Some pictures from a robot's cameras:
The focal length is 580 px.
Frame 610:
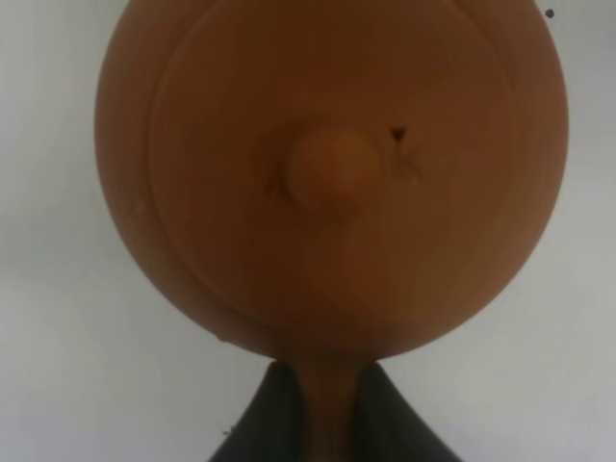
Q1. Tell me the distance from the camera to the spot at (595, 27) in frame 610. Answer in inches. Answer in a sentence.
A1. That's 7 inches.

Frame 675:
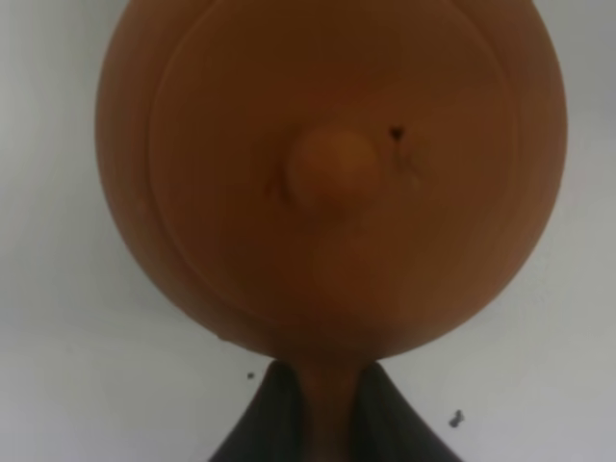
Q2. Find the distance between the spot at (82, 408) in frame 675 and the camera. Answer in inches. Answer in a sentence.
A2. That's 8 inches.

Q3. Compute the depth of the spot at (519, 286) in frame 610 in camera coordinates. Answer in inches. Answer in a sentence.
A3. It's roughly 8 inches from the lens.

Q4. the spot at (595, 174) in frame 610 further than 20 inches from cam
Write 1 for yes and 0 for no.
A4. 0

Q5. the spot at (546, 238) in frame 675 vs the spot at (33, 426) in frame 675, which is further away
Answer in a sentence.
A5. I think the spot at (33, 426) in frame 675.

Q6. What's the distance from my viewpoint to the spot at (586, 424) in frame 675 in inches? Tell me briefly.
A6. 7 inches.

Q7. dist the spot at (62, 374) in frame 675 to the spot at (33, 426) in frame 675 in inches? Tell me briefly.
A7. Approximately 1 inch.

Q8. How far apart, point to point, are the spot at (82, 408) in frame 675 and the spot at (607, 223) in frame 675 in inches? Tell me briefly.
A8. Roughly 7 inches in a straight line.

